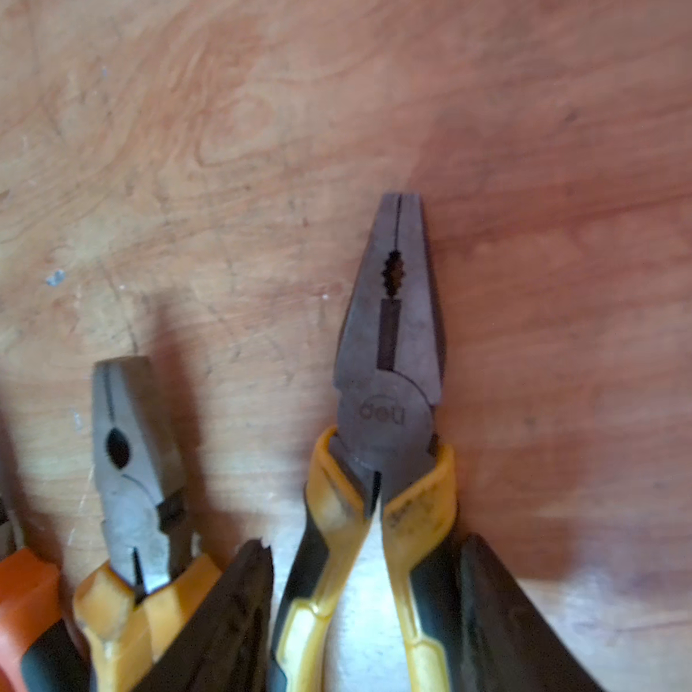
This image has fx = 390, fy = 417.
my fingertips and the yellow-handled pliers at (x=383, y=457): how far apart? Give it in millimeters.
Straight-line range from the fingertips to the yellow-handled pliers at (x=383, y=457): 29 millimeters.
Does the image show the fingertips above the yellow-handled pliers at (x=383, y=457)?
No.
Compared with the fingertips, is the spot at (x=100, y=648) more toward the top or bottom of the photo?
The spot at (x=100, y=648) is nearer the bottom of the photo than the fingertips.
